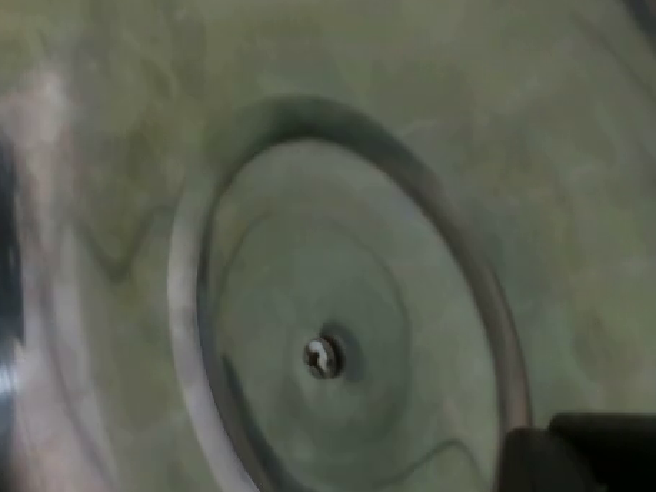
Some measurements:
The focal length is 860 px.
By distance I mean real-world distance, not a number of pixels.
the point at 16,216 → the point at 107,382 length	5 cm
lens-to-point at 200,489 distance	23 cm
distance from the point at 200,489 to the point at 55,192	9 cm
